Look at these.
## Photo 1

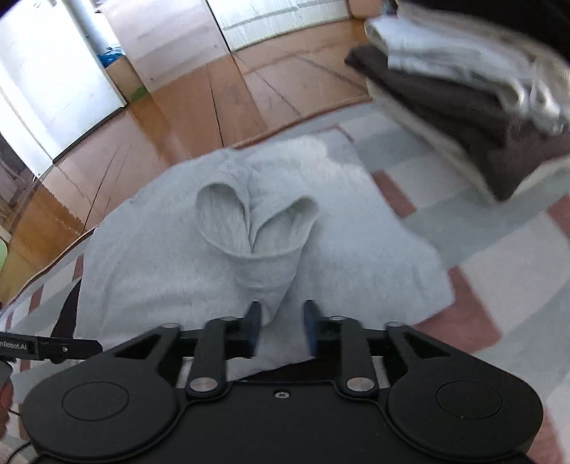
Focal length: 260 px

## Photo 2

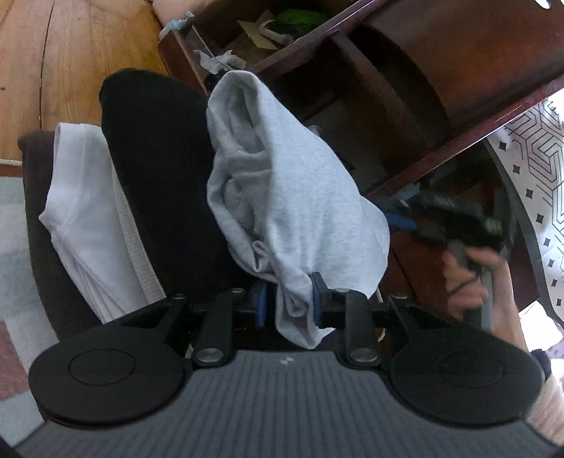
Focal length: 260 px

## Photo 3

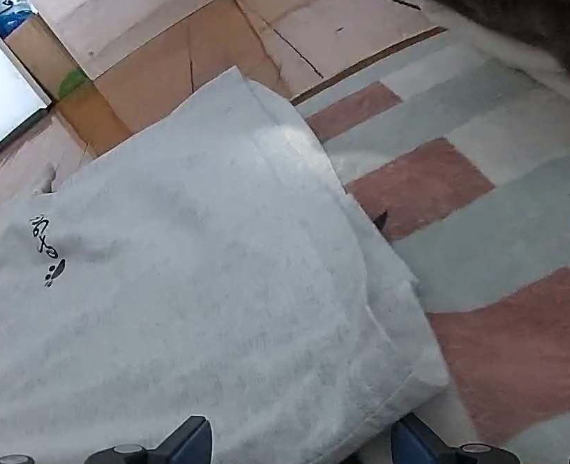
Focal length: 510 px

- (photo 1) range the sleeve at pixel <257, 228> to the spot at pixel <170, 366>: 12.1 cm.
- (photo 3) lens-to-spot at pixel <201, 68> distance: 77.4 cm.
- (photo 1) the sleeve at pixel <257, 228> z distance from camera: 17.8 cm.
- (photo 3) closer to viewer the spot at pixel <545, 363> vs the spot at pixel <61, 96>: The spot at pixel <545, 363>.
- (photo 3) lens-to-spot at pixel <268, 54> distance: 65.0 cm.
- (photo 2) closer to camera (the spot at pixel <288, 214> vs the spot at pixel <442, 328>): The spot at pixel <442, 328>.
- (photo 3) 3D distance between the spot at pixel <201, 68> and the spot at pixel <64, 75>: 82.9 cm.
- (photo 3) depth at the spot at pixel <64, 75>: 138.6 cm.
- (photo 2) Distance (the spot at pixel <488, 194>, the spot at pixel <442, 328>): 52.4 cm.
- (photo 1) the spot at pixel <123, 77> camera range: 96.7 cm.
